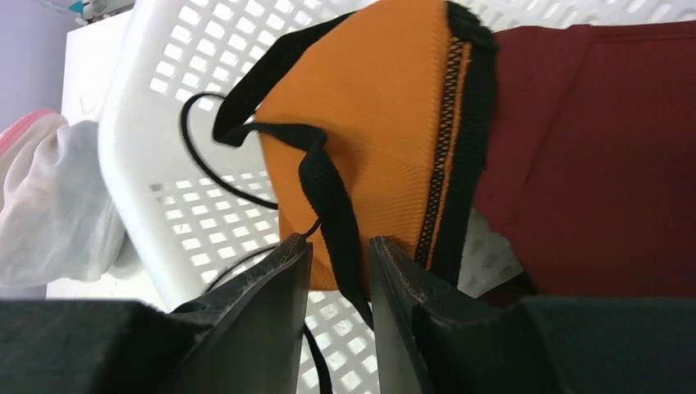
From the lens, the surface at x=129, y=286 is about 0.375 m away.
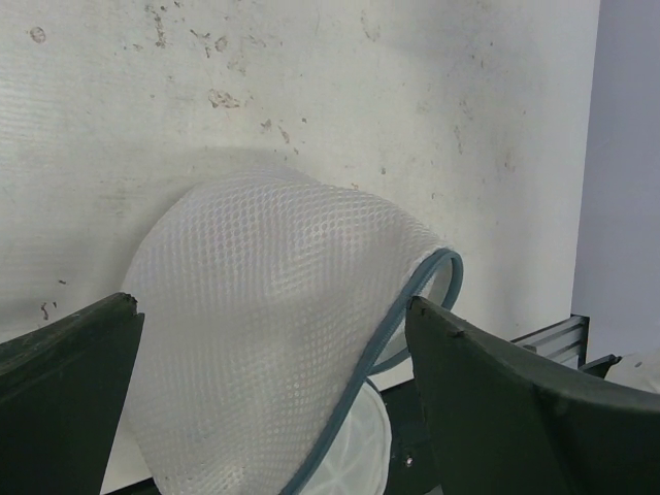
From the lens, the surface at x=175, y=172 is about 0.248 m away.
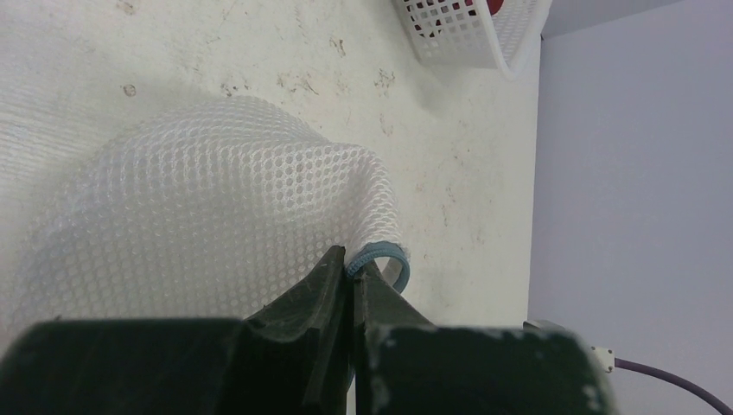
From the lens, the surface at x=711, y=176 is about 0.634 m away.
